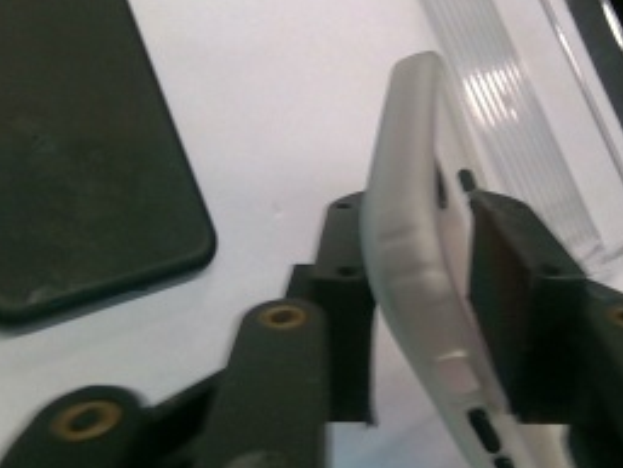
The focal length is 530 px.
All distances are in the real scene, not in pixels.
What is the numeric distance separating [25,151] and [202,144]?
0.065 metres

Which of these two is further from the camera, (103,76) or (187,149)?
(187,149)

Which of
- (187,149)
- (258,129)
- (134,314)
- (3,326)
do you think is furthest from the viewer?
(258,129)

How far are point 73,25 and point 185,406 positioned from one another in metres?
0.168

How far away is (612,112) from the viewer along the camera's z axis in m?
0.450

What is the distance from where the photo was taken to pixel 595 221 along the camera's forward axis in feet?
1.235

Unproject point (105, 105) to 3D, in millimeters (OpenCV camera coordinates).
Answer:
(-71, -45, 191)

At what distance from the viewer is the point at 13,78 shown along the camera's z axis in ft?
0.582

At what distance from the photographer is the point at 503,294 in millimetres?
87

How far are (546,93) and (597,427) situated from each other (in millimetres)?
385

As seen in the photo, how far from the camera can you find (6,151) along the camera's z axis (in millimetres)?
170

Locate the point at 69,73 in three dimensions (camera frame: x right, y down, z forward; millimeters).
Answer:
(-81, -54, 187)

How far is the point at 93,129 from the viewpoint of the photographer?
0.186 meters

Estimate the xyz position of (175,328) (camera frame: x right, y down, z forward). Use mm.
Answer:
(-47, 33, 190)

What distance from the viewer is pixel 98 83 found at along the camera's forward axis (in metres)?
0.192

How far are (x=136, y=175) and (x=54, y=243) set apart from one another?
0.116 ft

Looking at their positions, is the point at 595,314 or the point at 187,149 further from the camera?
the point at 187,149

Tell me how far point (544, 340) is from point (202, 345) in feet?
0.462

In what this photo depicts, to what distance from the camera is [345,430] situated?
0.214 m

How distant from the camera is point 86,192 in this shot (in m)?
0.178

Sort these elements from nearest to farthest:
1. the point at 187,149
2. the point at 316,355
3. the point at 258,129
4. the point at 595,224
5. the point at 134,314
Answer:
the point at 316,355
the point at 134,314
the point at 187,149
the point at 258,129
the point at 595,224

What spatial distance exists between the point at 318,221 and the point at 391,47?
132mm

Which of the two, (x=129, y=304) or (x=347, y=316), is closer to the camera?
(x=347, y=316)
